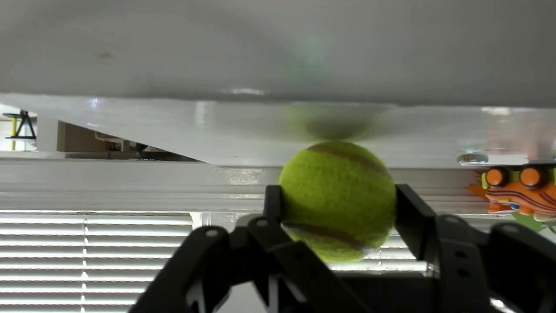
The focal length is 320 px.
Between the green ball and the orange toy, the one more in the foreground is the green ball.
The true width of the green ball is 5 cm.
